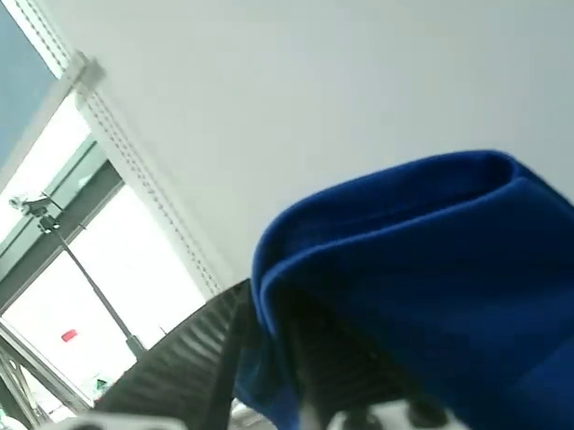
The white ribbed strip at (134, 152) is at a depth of 0.663 m.
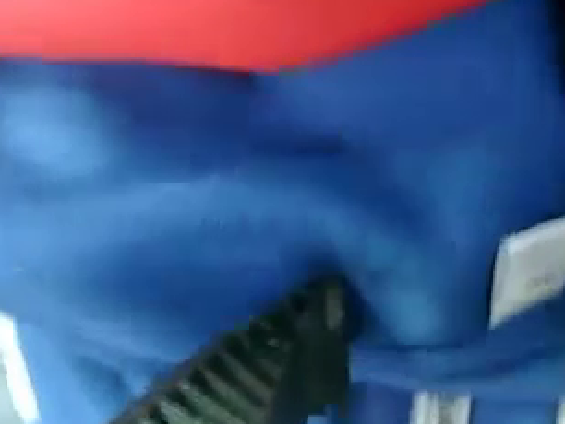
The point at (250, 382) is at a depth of 0.105 m.
